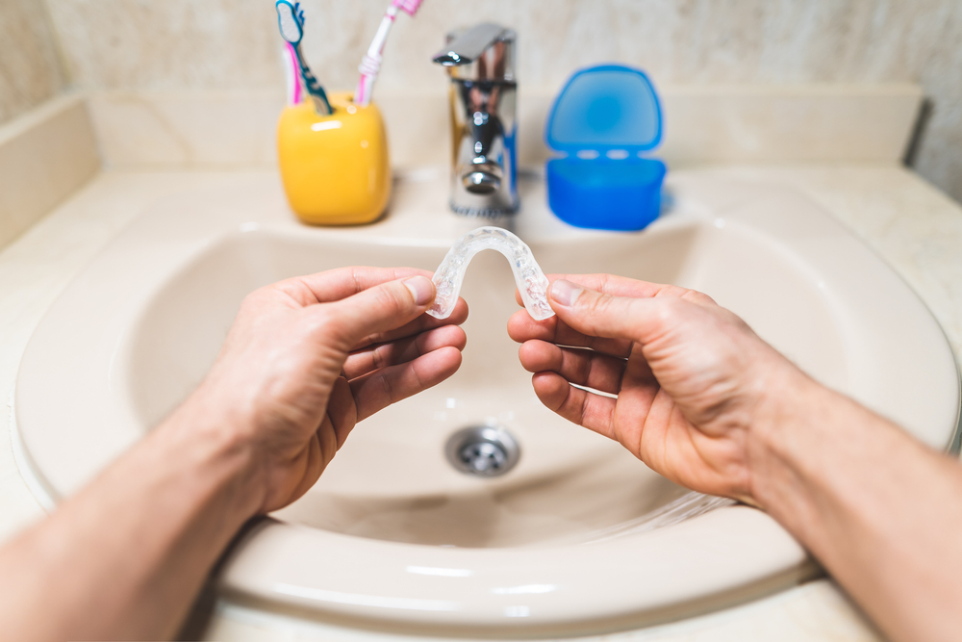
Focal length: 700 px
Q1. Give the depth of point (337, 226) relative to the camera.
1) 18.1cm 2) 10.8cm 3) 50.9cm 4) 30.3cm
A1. 3

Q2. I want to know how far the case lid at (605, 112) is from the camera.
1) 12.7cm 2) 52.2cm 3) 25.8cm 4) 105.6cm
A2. 2

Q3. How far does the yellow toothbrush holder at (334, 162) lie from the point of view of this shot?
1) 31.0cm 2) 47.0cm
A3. 2

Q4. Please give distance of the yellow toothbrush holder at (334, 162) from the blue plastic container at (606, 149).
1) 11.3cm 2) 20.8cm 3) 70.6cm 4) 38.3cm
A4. 2

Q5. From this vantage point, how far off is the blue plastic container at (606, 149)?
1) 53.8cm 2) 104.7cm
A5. 1

